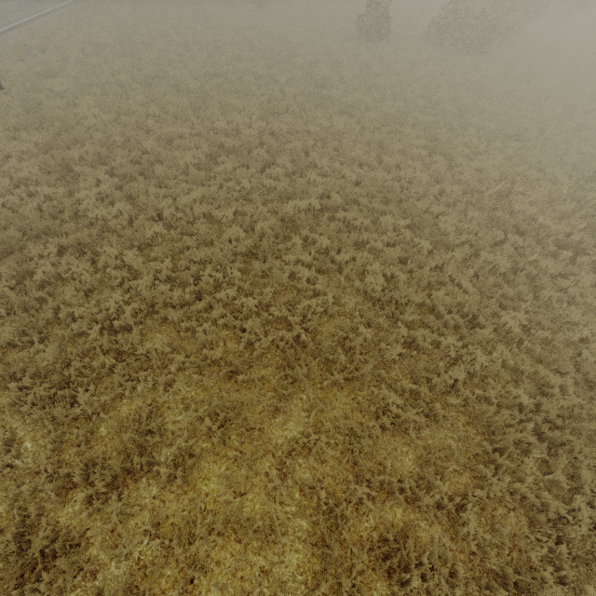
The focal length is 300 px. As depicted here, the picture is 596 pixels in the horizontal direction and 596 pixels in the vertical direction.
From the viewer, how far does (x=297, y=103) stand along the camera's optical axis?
15648mm

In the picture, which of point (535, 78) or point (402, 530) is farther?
point (535, 78)

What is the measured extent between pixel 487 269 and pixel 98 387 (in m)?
10.5

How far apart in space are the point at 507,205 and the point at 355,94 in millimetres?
10488

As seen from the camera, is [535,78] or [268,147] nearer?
[268,147]

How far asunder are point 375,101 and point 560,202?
440 inches

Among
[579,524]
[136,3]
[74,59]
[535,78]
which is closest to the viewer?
[579,524]

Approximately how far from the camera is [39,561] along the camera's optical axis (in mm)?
4395

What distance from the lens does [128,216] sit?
30.2ft

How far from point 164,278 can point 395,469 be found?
6.84 metres

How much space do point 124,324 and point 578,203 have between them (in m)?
16.3

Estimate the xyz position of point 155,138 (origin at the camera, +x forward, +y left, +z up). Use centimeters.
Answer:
(1179, 562, 632)

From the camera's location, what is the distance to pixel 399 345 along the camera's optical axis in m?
6.82

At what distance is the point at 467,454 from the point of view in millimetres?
5812

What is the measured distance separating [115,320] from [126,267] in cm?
164

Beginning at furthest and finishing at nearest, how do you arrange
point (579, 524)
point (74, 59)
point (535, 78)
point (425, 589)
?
point (535, 78), point (74, 59), point (579, 524), point (425, 589)

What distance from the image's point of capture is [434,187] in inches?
467

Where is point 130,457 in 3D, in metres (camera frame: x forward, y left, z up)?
(5.16, 2.89, -2.77)

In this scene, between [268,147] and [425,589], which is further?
[268,147]

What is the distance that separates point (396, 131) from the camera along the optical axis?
14.2 m

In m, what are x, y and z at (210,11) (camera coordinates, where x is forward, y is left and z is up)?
(24.56, 7.18, 23.60)

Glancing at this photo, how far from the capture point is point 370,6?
2234cm

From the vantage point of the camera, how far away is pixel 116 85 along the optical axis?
48.4ft
